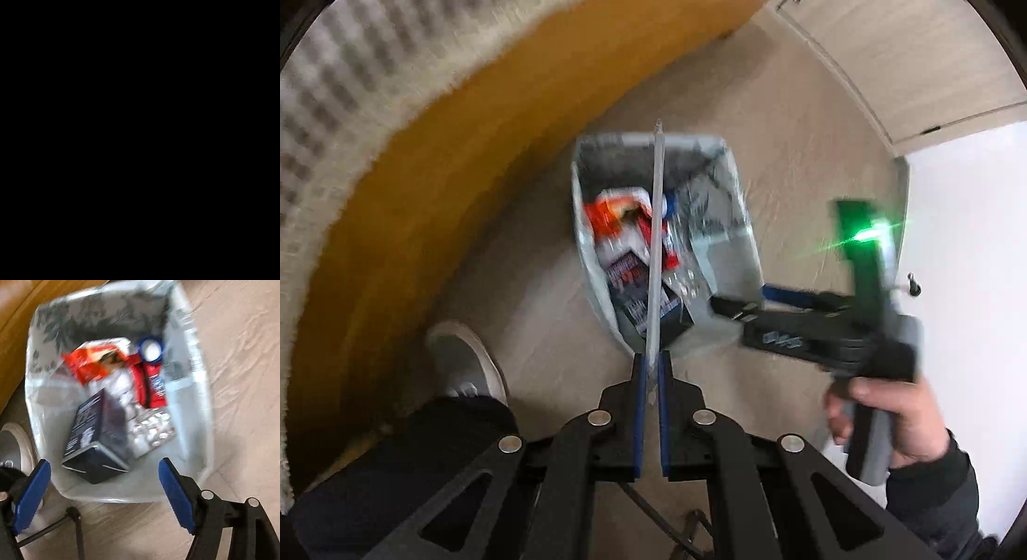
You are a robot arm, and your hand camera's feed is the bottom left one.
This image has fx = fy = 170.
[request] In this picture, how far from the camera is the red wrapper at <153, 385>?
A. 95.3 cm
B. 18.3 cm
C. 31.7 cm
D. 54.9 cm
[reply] C
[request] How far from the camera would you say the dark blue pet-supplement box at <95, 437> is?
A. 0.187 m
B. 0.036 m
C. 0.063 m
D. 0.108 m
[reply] A
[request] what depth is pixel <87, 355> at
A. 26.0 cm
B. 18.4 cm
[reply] A
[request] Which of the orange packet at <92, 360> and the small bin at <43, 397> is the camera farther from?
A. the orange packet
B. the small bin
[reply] A
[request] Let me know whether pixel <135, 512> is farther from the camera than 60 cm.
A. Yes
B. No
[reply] B
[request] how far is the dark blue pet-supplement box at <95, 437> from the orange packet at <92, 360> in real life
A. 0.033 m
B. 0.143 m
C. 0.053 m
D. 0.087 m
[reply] B
